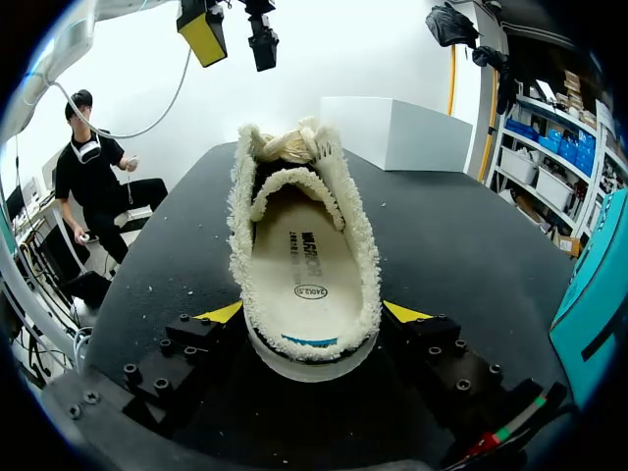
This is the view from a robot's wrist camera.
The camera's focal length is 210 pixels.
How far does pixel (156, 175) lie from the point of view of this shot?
52.7in.
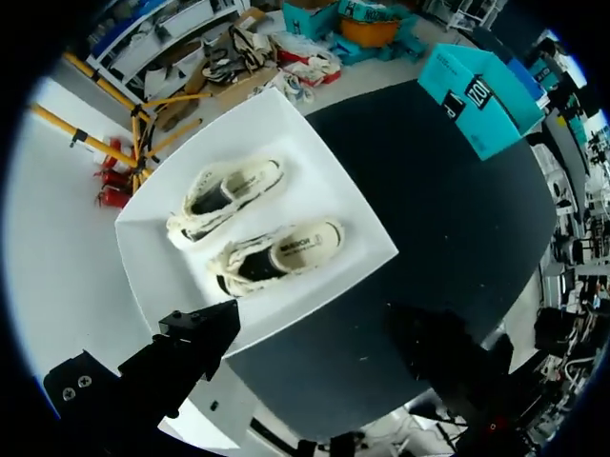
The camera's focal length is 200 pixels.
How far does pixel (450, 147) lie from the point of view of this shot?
14.1in.
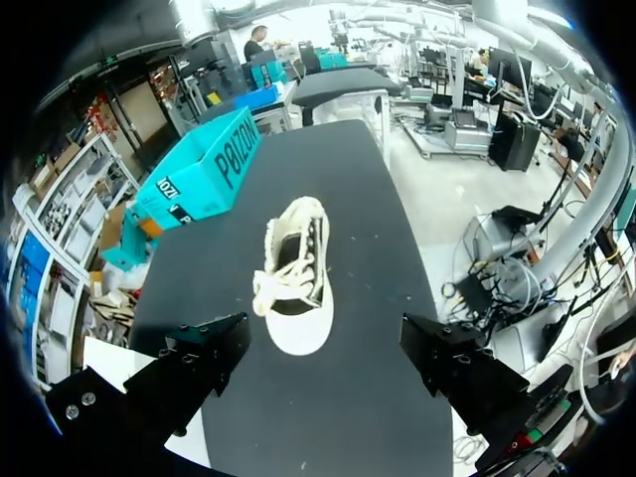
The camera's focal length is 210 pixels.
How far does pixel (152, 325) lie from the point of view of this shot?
13.2in.
